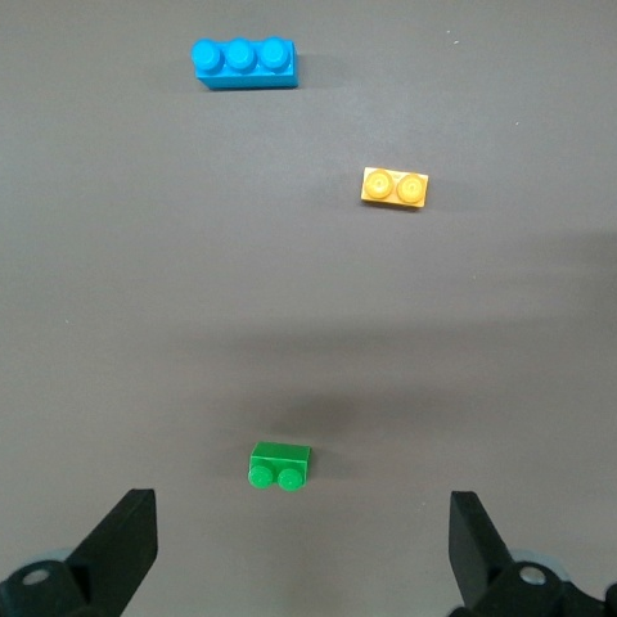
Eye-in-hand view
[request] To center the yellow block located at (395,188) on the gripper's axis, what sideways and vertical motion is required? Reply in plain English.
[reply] 2.6 in right and 6.1 in up to line up with the yellow block located at (395,188).
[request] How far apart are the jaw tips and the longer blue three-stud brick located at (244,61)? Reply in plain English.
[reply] I'd put it at 16.7 in.
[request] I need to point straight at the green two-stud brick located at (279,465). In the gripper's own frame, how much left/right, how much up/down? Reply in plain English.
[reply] To line the gripper up with the green two-stud brick located at (279,465) in its own frame, it should move 2.1 in left and 5.4 in down.
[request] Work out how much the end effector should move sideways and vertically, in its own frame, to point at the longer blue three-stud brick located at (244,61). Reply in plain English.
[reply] The sideways and vertical offset from the gripper's axis to the longer blue three-stud brick located at (244,61) is 3.0 in left and 10.6 in up.
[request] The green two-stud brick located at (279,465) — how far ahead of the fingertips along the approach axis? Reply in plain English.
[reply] 14.6 in.
